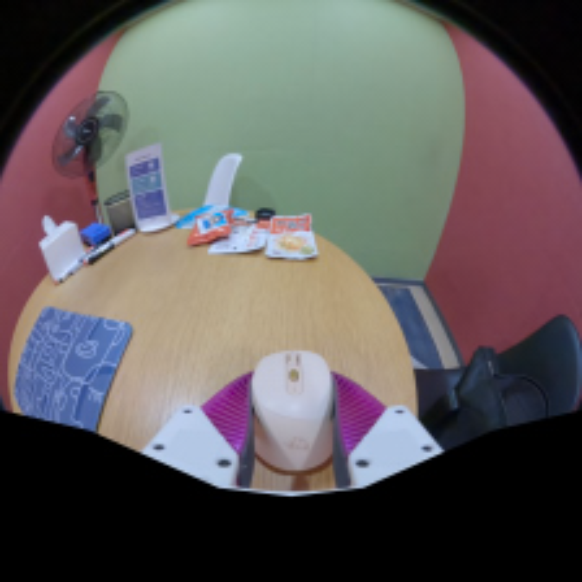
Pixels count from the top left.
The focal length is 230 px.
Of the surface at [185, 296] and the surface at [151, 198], the surface at [151, 198] is higher.
